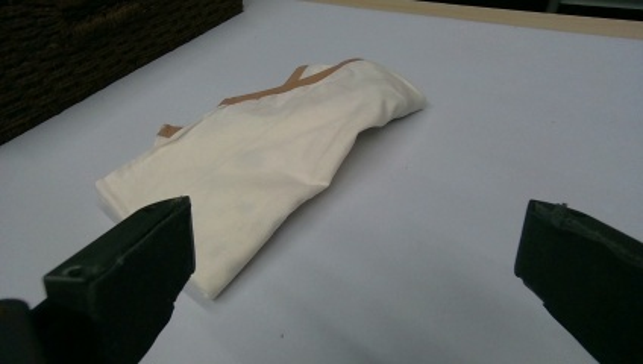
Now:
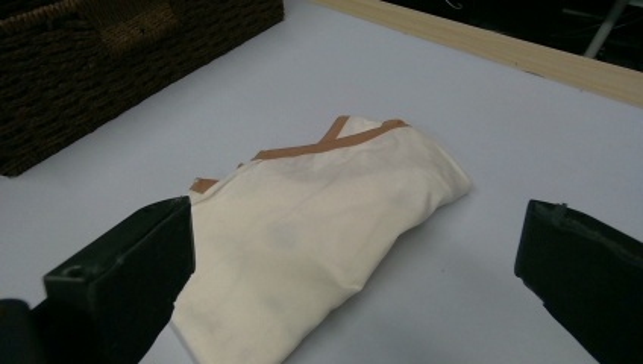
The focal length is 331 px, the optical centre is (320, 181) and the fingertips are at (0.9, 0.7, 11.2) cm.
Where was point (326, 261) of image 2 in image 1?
[292, 170]
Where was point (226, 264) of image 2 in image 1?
[196, 187]
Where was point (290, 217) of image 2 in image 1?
[256, 144]
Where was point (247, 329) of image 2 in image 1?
[220, 232]
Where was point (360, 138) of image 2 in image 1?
[319, 76]
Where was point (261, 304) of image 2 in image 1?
[232, 210]
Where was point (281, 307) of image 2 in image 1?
[252, 208]
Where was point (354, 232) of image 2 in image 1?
[317, 143]
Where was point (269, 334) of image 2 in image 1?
[241, 230]
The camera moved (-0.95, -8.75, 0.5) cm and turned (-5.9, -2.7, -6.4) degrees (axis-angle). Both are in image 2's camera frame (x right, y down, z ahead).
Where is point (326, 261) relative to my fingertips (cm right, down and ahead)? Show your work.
In image 1: (292, 170)
Lens distortion: small
Corrected for the turn = (292, 170) rotated by (5.9, 2.7, 6.4) degrees = (311, 134)
Parallax in y = 134 - 261 = -127 px
Pixels from centre = 134 - 181 = -47 px
Depth = (focal length * move down - pixels from centre * move ahead) / parallax = (331 * (-8.75) - (-47) * 0.5) / (-127) = (-2896.25 - (-23.5)) / (-127) = -2872.75 / (-127) = 22.6 cm
Right of the camera = (x - centre x) * depth / focal length = (326 - 320) * 22.6 / 331 = 0.4 cm
Down from the camera = (y - centre y) * depth / focal length = (261 - 181) * 22.6 / 331 = 5.5 cm
From the fingertips = (right, down, depth) - fingertips = (0.4, 5.5, 22.6) - (0.9, 0.7, 11.2) = (-0.5, 4.8, 11.4) cm
Between the fingers? no
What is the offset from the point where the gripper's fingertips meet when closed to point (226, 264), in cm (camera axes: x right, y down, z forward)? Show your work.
In image 1: (196, 187)
Lens distortion: small
Corrected for the turn = (196, 187) rotated by (5.9, 2.7, 6.4) degrees = (215, 140)
Parallax in y = 140 - 264 = -124 px
Pixels from centre = 140 - 181 = -41 px
Depth = (focal length * move down - pixels from centre * move ahead) / parallax = (331 * (-8.75) - (-41) * 0.5) / (-124) = (-2896.25 - (-20.5)) / (-124) = -2875.75 / (-124) = 23.2 cm
Right of the camera = (x - centre x) * depth / focal length = (226 - 320) * 23.2 / 331 = -6.6 cm
Down from the camera = (y - centre y) * depth / focal length = (264 - 181) * 23.2 / 331 = 5.8 cm
From the fingertips = (right, down, depth) - fingertips = (-6.6, 5.8, 23.2) - (0.9, 0.7, 11.2) = (-7.5, 5.1, 12.0) cm
Between the fingers? no
